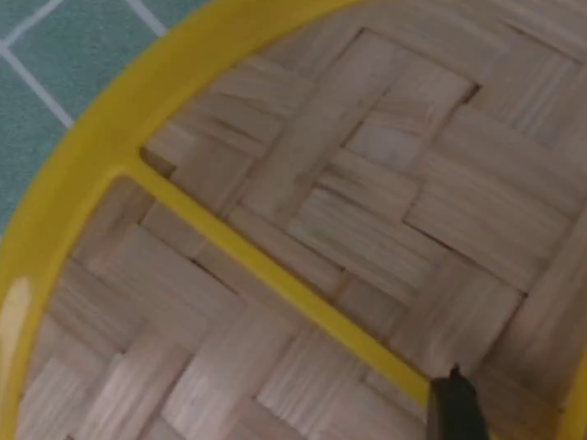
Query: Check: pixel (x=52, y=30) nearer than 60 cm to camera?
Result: yep
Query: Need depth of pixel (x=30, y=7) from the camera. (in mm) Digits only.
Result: 238
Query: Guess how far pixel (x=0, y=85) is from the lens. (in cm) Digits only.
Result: 23.5
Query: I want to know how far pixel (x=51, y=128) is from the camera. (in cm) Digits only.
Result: 23.2
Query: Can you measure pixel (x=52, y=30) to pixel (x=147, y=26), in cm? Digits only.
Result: 3.1
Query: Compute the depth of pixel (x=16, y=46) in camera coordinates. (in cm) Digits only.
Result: 23.6
